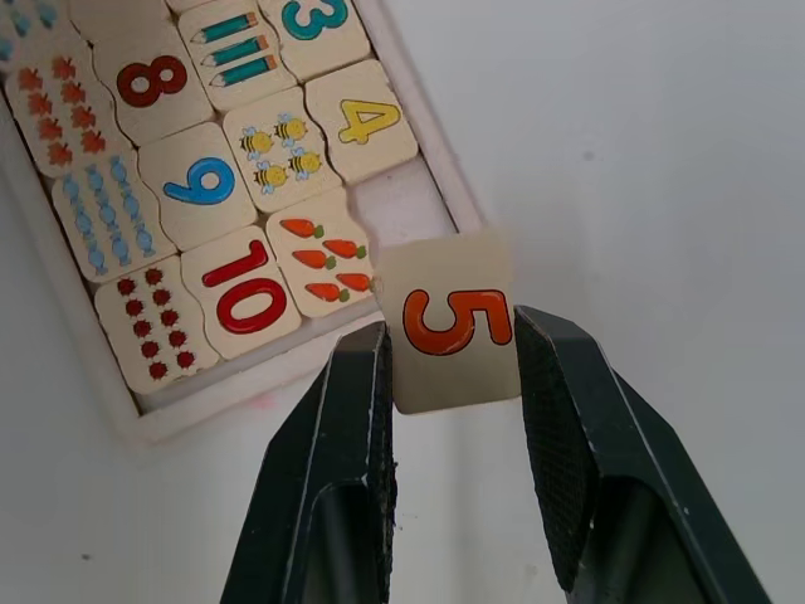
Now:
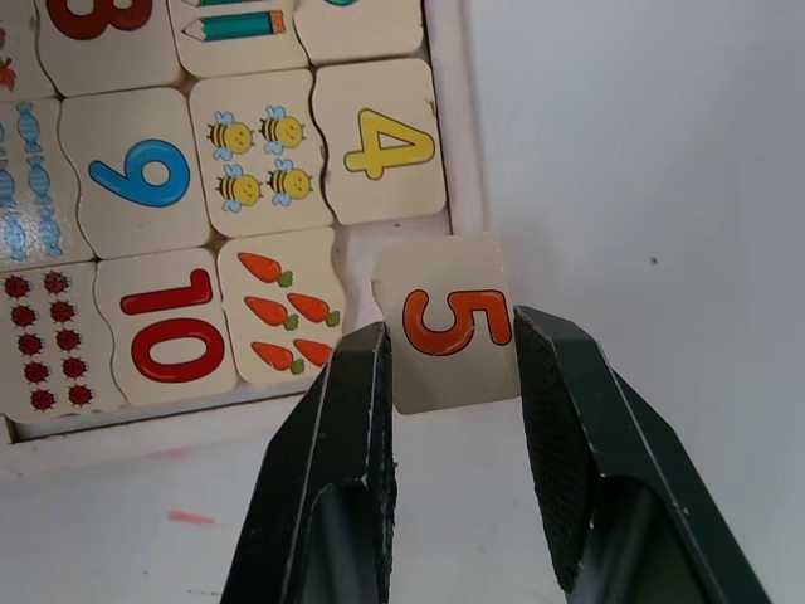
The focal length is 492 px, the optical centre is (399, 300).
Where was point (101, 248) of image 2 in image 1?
[181, 243]
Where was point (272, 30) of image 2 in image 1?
[268, 68]
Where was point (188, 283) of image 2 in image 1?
[248, 253]
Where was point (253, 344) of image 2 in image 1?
[306, 286]
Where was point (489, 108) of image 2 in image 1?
[429, 79]
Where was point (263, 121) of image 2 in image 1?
[276, 127]
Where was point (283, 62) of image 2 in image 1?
[280, 85]
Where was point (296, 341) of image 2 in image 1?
[337, 276]
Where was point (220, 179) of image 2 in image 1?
[255, 173]
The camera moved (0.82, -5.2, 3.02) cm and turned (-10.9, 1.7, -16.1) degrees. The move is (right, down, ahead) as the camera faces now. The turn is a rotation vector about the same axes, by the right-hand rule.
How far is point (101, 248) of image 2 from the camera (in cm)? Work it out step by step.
In image 1: (181, 243)
Lens distortion: small
Corrected for the turn = (181, 243) rotated by (10.9, -1.7, 16.1) degrees = (191, 79)
Disparity in y = 79 - 248 = -169 px
Pixels from centre = 79 - 300 = -221 px
Depth = (focal length × move down - pixels from centre × move ahead) / disparity = (492 × (-5.2) - (-221) × 3.02) / (-169) = (-2558.4 - (-667.42)) / (-169) = -1890.98 / (-169) = 11.2 cm
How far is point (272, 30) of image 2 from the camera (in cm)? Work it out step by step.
In image 1: (268, 68)
Lens distortion: small
Corrected for the turn = (268, 68) rotated by (10.9, -1.7, 16.1) degrees = (328, -95)
Disparity in y = -95 - 30 = -125 px
Pixels from centre = -95 - 300 = -395 px
Depth = (focal length × move down - pixels from centre × move ahead) / disparity = (492 × (-5.2) - (-395) × 3.02) / (-125) = (-2558.4 - (-1192.9)) / (-125) = -1365.5 / (-125) = 10.9 cm
